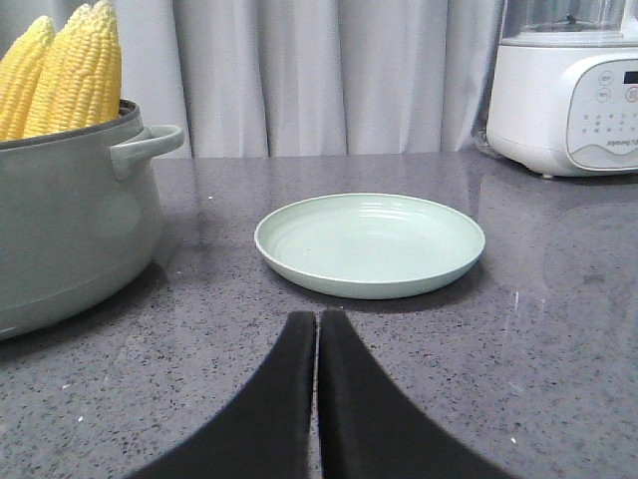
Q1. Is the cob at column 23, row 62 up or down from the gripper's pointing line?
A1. up

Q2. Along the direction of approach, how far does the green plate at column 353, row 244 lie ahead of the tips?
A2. 32.2 cm

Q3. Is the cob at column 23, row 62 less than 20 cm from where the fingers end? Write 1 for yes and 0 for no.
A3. 0

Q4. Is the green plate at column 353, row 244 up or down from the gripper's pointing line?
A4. down

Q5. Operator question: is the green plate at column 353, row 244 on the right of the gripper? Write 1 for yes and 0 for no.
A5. 1

